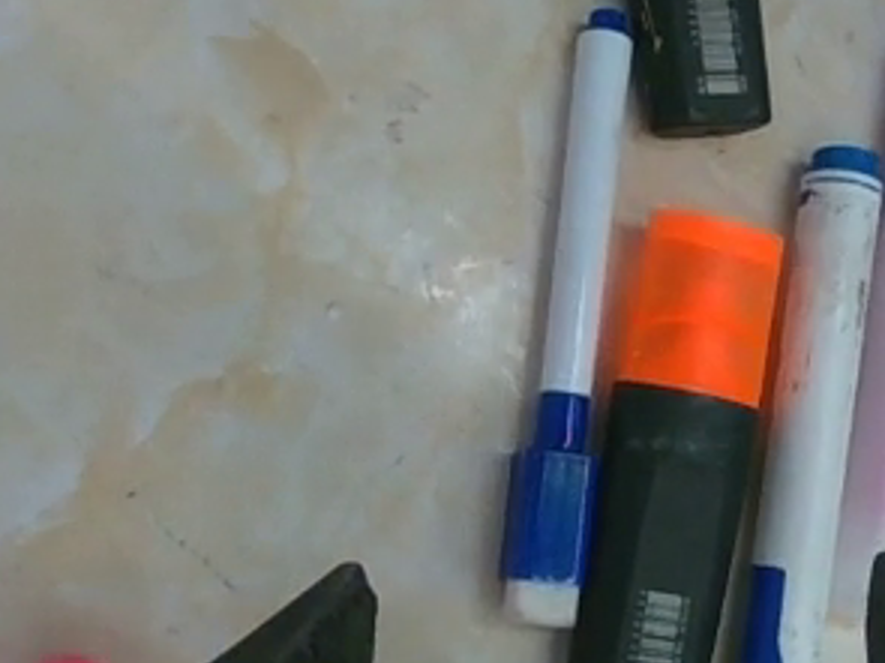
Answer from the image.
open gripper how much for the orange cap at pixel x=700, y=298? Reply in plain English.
The orange cap at pixel x=700, y=298 has a width of 0.026 m.
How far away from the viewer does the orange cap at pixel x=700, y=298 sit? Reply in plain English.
The camera sees the orange cap at pixel x=700, y=298 at a depth of 0.229 m.
